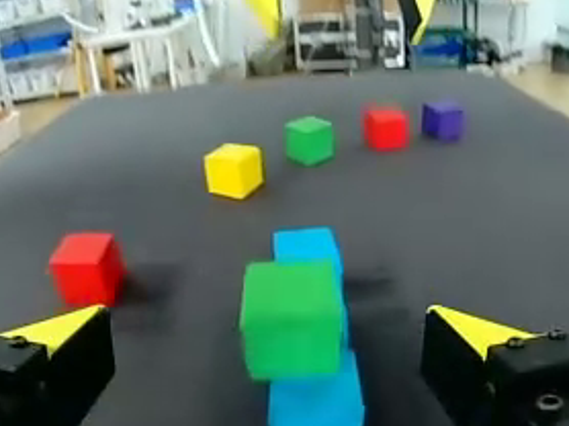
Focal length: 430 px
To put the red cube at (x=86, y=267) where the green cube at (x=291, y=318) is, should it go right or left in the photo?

right

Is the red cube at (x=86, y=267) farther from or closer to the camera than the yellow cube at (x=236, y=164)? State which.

closer

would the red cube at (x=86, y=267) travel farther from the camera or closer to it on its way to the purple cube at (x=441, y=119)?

farther

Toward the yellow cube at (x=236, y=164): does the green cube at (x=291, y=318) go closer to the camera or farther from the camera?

farther

